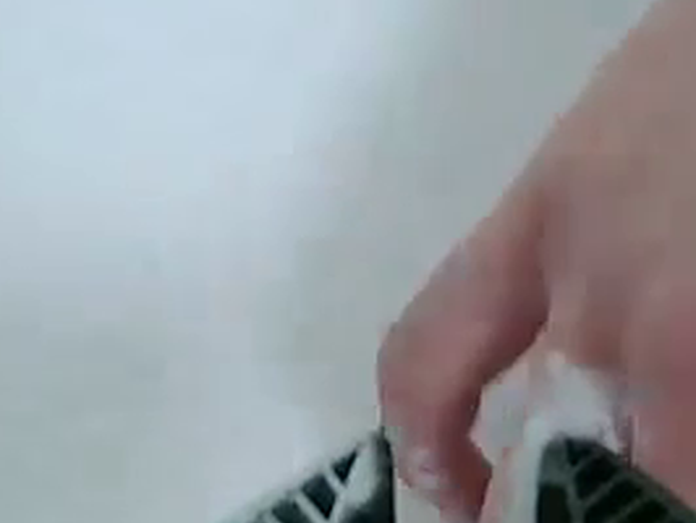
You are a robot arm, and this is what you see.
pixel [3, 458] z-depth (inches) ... 10
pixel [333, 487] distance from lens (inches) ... 5
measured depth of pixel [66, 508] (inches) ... 9
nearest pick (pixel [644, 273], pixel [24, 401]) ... pixel [644, 273]
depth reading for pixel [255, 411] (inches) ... 9
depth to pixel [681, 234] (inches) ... 6
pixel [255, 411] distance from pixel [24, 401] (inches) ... 2
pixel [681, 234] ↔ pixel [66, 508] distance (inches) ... 6
